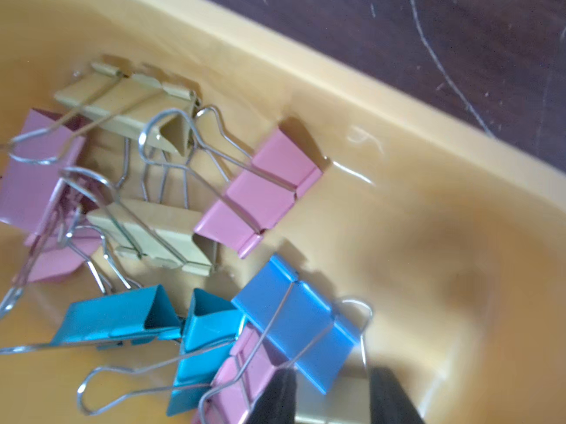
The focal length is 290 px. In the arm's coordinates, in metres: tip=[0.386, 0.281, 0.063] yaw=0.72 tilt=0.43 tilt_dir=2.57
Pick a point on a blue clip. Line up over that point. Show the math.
Blue clip: pixel (296, 323)
Where the gripper would land: (331, 341)
Error right in the image ~ -0.016 m
Error up in the image ~ 0.007 m
Image right, in the arm's axes = (cos(yaw), sin(yaw)) = (cos(0.72), sin(0.72)) = (0.752, 0.659)
Image up, in the arm's axes = (-sin(yaw), cos(yaw)) = (-0.659, 0.752)
Move = error right * image right + error up * image up = -0.016 * (0.752, 0.659) + 0.007 * (-0.659, 0.752) = (-0.017, -0.005) m
Goal = tip + move = (0.386, 0.281) + (-0.017, -0.005) = (0.369, 0.276) m
Length of the move = sqrt((-0.017)**2 + (-0.005)**2) = 0.018 m
Lined up already (within 0.02 m)? 0.018 < 0.02, so yes
